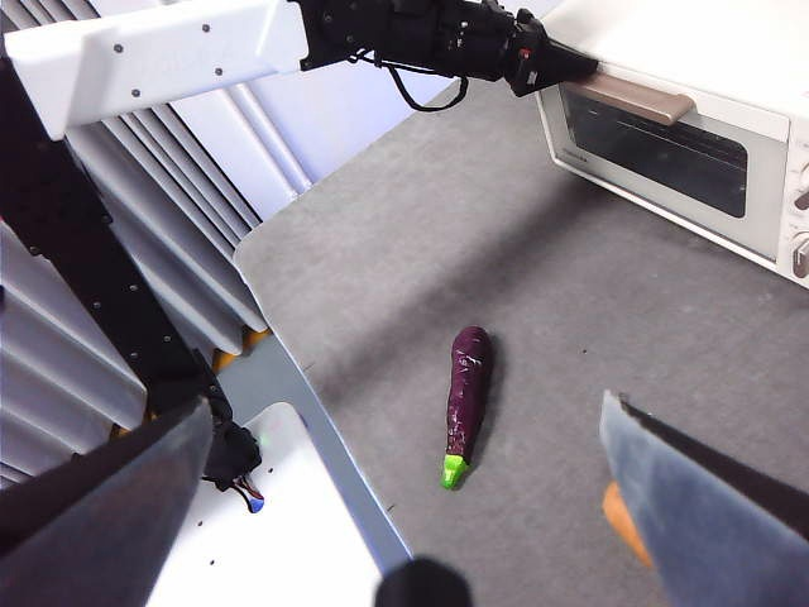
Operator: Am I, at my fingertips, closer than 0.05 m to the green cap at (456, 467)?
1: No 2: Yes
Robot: 2
